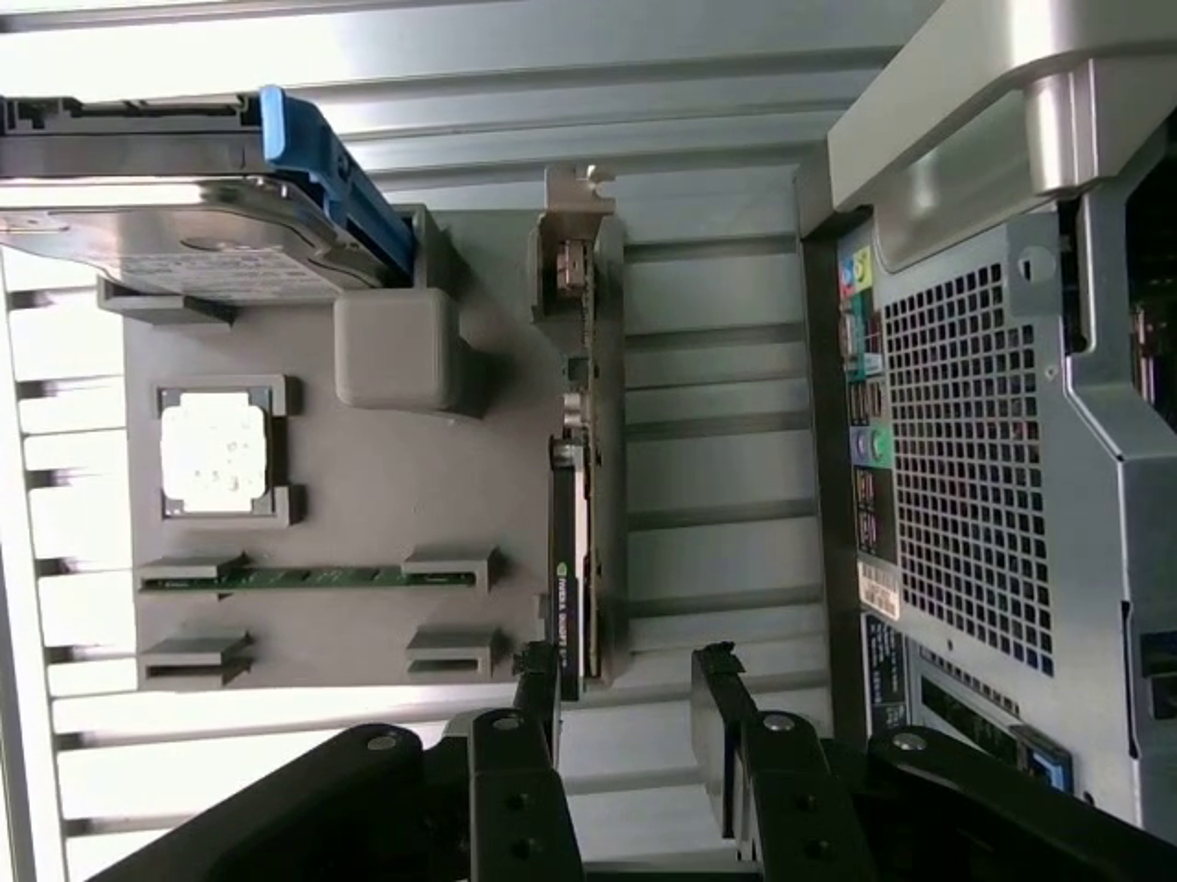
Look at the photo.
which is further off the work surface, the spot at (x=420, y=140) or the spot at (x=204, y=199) The spot at (x=204, y=199).
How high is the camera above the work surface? Roughly 32.4 cm.
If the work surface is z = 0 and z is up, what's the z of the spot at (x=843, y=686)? Roughly 1.6 cm.
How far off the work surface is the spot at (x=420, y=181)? Roughly 0.0 cm.
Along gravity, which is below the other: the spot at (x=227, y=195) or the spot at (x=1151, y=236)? The spot at (x=1151, y=236).
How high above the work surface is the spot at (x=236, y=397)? Roughly 2.3 cm.
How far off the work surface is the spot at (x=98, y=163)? Roughly 15.6 cm.
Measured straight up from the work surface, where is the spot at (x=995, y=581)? Roughly 11.7 cm.
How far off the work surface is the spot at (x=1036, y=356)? Roughly 14.3 cm.
